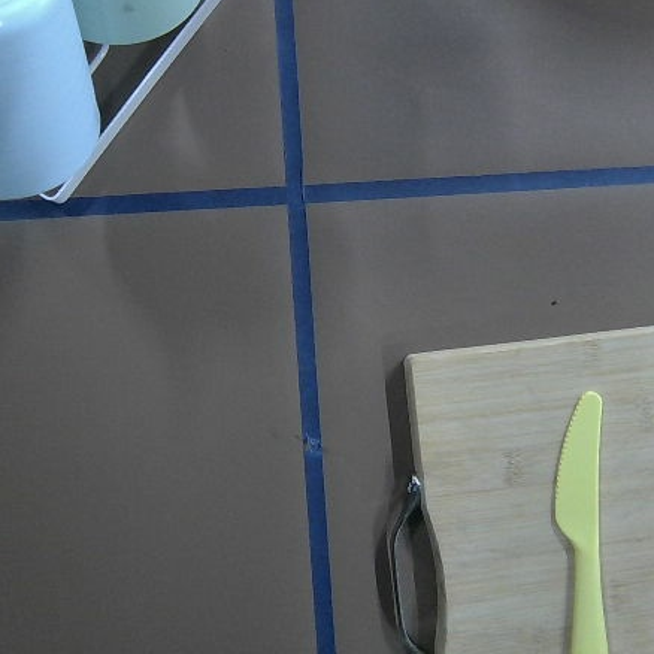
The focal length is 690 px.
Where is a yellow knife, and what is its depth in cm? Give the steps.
Location: (584, 520)
Endpoints: (554, 523), (599, 522)
Apparent size = sqrt((599 - 554)^2 + (523 - 522)^2) = 45 px
Physical size: about 2.4 cm
Depth = focal length * physical size / apparent size = 690 * 2.4 / 45 = 36.8 cm
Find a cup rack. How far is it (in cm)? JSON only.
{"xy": [160, 69], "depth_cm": 36.4}
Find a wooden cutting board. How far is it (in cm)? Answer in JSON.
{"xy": [502, 430], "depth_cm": 36.4}
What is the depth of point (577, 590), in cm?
36.4
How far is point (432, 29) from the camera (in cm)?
37.5
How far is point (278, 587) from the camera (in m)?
0.370
